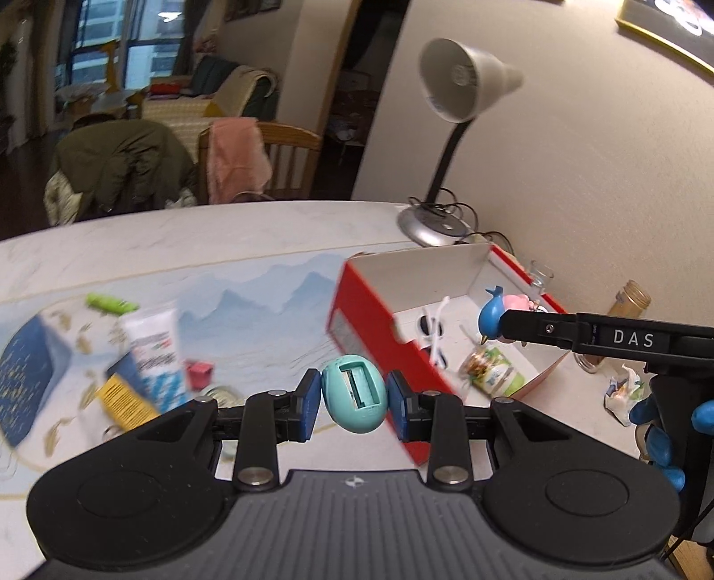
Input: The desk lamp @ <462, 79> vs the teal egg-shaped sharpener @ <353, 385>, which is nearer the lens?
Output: Closer: the teal egg-shaped sharpener
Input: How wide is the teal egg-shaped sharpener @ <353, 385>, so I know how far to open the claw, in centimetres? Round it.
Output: Close to 3 centimetres.
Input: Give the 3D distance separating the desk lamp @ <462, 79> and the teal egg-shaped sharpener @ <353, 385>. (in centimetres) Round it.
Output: approx 50 centimetres
